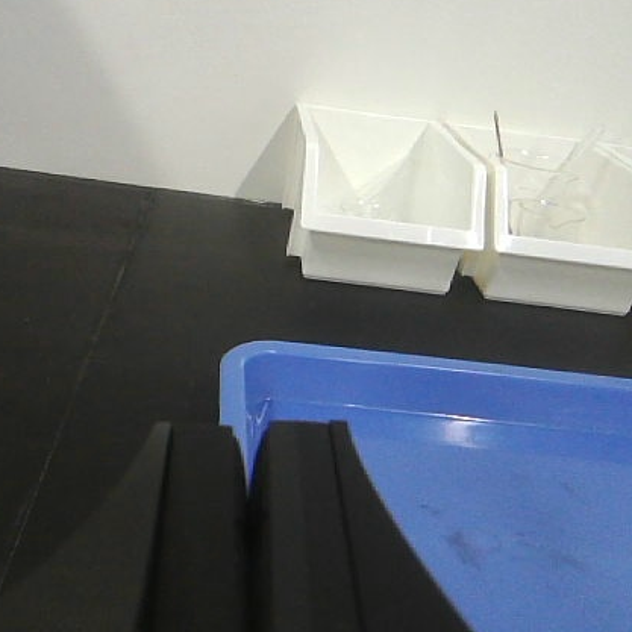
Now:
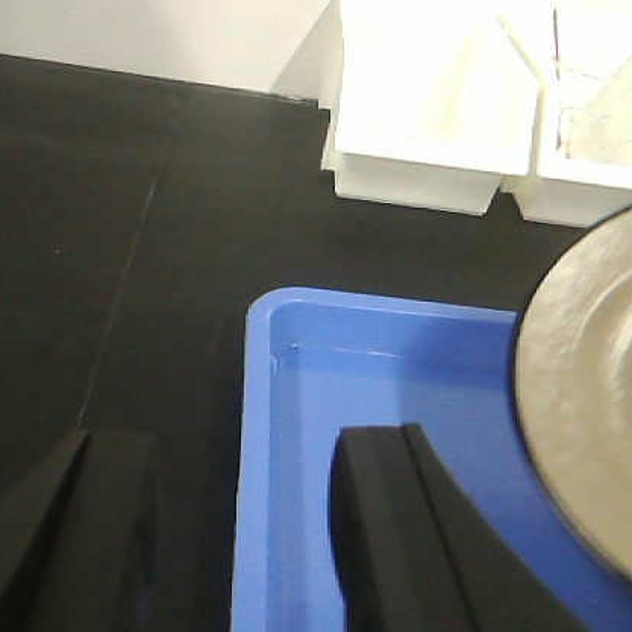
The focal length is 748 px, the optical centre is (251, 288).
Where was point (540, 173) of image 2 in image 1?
[496, 248]
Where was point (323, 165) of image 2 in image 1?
[289, 252]
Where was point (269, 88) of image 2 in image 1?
[234, 193]
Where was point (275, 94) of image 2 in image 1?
[239, 198]
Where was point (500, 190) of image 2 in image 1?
[460, 271]
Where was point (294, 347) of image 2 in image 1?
[269, 401]
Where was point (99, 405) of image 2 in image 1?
[67, 453]
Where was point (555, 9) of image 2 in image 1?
[495, 112]
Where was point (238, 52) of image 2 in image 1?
[204, 159]
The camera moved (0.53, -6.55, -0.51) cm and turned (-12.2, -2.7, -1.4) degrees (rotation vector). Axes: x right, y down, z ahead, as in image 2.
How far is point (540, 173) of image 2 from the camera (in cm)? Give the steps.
Same point in image 1: (496, 248)
Lens distortion: small
With the camera's turn undone = (496, 248) rotated by (12.2, 2.7, 1.4) degrees = (548, 89)
Parallax in y = 89 - 173 = -84 px
Pixels from centre = 89 - 288 = -199 px
Depth = (focal length × move down - pixels from centre × move ahead) / parallax = (748 × (-6.55) - (-199) × (-0.51)) / (-84) = (-4899.4 - 101.49) / (-84) = -5000.89 / (-84) = 59.5 cm
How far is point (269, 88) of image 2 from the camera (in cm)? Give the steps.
Same point in image 1: (234, 193)
Lens distortion: small
With the camera's turn undone = (234, 193) rotated by (12.2, 2.7, 1.4) degrees = (274, 24)
Parallax in y = 24 - 88 = -64 px
Pixels from centre = 24 - 288 = -264 px
Depth = (focal length × move down - pixels from centre × move ahead) / parallax = (748 × (-6.55) - (-264) × (-0.51)) / (-64) = (-4899.4 - 134.64) / (-64) = -5034.04 / (-64) = 78.7 cm
